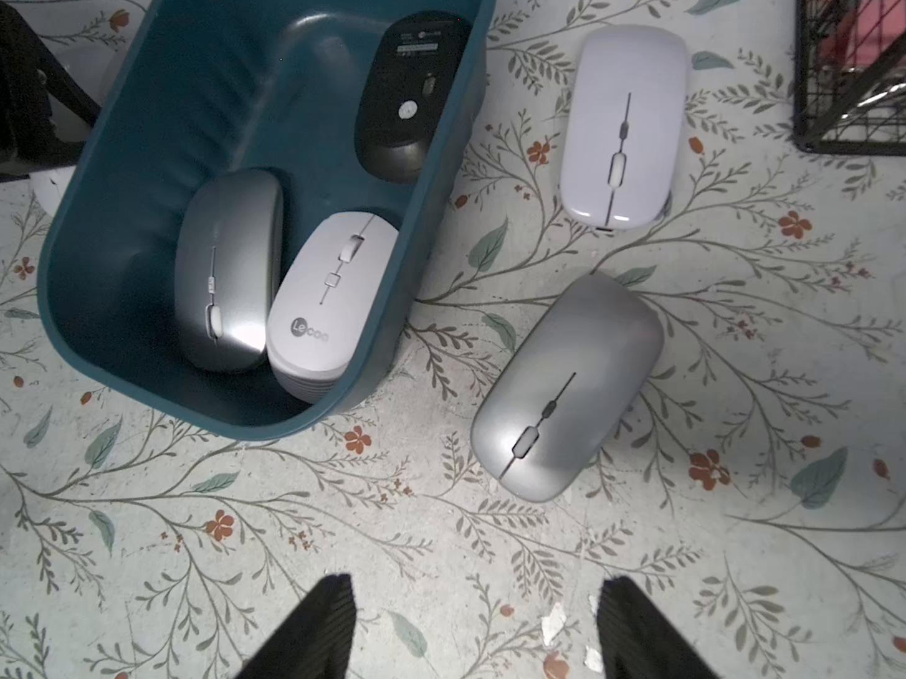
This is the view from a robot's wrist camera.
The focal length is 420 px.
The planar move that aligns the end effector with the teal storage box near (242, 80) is 6 inches left and 5 inches up.
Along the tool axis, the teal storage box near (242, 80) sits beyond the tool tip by 9 inches.
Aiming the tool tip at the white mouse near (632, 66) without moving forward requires 3 inches right and 5 inches up.
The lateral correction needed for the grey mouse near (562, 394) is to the right.
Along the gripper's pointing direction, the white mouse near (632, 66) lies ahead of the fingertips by 8 inches.
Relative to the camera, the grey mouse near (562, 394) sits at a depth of 8 inches.
